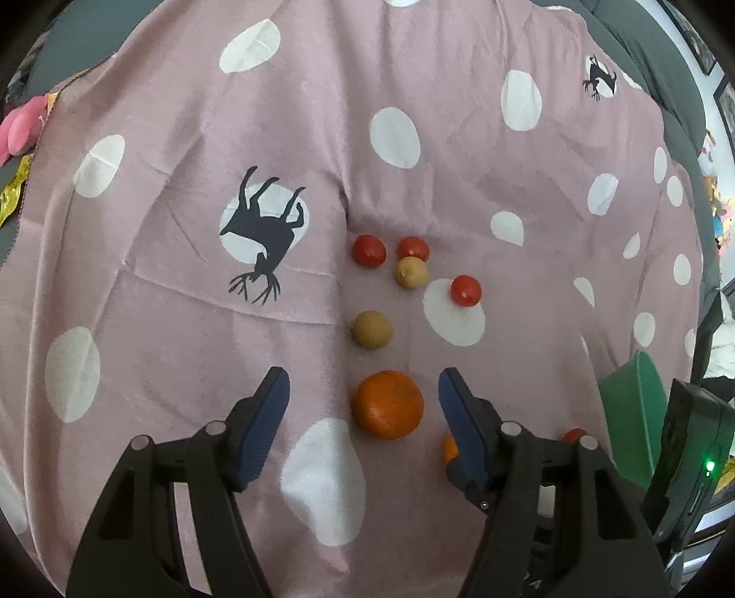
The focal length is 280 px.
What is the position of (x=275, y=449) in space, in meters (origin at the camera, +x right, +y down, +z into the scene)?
(-0.052, 0.084, 0.138)

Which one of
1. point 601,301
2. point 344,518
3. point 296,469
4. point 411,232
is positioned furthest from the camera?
point 601,301

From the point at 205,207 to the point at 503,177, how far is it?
0.33 m

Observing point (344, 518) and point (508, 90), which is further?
point (508, 90)

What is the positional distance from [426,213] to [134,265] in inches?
10.00

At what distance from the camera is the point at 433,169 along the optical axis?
11.08 inches

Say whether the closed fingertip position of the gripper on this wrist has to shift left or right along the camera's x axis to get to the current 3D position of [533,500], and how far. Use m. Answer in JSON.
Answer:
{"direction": "right", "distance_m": 0.039}

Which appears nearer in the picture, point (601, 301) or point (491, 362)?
point (491, 362)

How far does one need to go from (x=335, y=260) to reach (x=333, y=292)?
0.03 meters

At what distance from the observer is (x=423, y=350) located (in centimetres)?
21.5

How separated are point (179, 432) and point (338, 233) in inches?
6.77

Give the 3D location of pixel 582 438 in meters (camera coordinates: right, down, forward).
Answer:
(0.068, 0.043, 0.062)

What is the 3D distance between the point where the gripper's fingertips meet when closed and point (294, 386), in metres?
0.05

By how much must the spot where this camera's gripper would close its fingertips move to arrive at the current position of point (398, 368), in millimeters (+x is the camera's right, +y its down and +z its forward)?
(22, 13, 68)

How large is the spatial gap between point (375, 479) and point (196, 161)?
269 mm

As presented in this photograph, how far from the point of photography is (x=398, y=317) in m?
0.22

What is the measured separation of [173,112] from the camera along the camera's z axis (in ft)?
0.55

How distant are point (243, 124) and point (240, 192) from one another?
65 millimetres

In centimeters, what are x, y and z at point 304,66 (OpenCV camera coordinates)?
(-5.8, -21.3, 18.7)

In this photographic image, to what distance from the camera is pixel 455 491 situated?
0.514 ft

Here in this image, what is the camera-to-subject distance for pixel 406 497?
14.6cm

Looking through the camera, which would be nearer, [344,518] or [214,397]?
[344,518]

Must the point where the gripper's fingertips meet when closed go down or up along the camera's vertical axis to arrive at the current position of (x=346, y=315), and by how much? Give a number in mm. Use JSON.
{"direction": "up", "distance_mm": 24}

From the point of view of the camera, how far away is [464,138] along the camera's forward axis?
0.27 meters

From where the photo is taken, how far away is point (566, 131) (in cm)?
23.5

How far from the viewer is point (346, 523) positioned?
0.11 meters

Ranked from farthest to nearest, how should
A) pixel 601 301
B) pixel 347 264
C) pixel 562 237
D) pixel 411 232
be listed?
pixel 601 301
pixel 562 237
pixel 411 232
pixel 347 264
